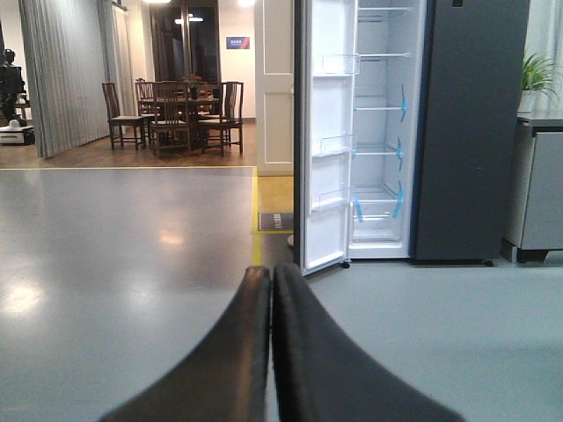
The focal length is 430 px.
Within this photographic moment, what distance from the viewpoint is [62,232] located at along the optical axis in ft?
10.010

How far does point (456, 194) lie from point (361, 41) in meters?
1.077

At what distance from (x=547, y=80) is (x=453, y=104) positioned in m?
1.022

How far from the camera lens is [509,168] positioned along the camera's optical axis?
2.291 meters

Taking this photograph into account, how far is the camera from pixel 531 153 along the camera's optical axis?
228.7 cm

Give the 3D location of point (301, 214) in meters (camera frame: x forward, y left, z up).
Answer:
(2.087, -0.145, -0.111)

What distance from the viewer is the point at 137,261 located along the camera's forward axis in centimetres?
251.3

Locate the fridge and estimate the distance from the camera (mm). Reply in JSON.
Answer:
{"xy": [378, 132], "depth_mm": 2751}

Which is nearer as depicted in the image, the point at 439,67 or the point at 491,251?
the point at 439,67

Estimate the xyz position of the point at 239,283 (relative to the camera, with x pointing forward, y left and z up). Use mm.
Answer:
(2219, 160, -472)

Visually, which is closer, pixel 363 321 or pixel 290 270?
pixel 290 270

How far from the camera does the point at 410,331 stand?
179.5 cm

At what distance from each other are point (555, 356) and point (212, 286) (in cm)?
147.0

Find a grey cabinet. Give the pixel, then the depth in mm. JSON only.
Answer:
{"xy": [537, 188], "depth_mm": 2328}

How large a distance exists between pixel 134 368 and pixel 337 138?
1.342 m

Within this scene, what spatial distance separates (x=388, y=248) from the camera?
2459mm

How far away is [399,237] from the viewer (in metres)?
2.486

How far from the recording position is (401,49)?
7.946ft
